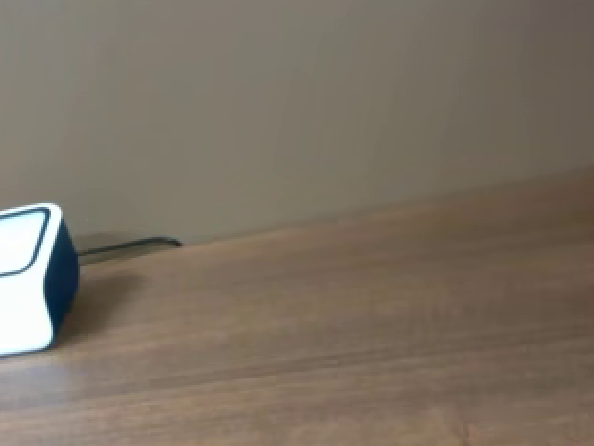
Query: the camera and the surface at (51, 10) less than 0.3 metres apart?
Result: no
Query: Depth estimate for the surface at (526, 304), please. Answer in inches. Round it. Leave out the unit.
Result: 17
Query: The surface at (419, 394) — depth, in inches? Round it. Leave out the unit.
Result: 15
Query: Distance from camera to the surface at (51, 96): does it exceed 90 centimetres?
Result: no
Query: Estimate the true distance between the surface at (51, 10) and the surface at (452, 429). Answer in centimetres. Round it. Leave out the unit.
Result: 46
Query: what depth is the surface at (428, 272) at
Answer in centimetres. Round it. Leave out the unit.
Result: 50
